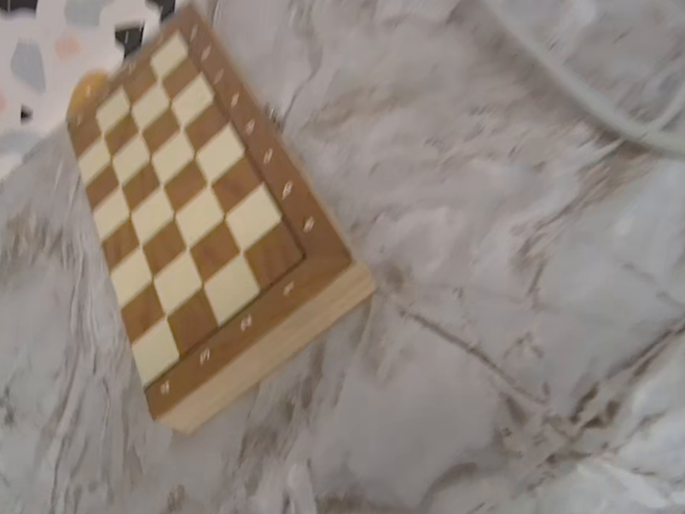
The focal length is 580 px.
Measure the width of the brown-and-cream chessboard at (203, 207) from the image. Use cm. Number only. 11.2
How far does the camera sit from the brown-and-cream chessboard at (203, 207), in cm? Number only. 29.6
